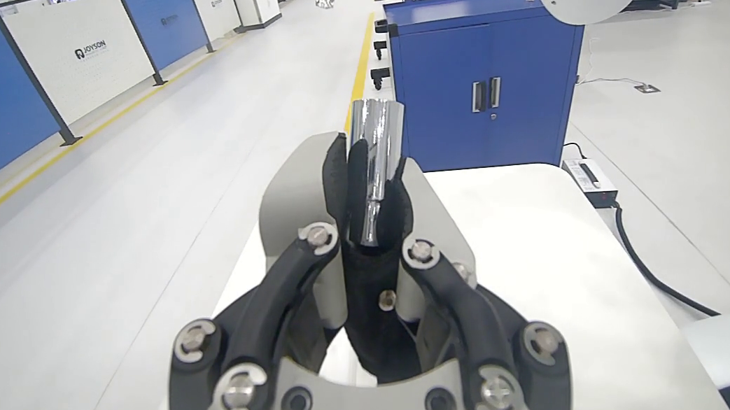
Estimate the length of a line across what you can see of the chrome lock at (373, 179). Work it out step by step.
Real size ≈ 5.0 cm
Edges: (370, 245), (378, 98)
Size in pixels = √((378 − 370)² + (245 − 98)²) = 147 px
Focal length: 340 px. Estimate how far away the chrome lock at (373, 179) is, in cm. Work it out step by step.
Depth = focal length × real size / size in pixels = 340 × 5.0 / 147 = 11.6 cm
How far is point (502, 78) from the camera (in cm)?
113.8
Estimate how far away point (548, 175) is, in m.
0.634
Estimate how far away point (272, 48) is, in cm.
465.1
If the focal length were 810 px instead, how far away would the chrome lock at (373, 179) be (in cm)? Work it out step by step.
Depth = focal length × real size / size in pixels = 810 × 5.0 / 147 = 27.6 cm
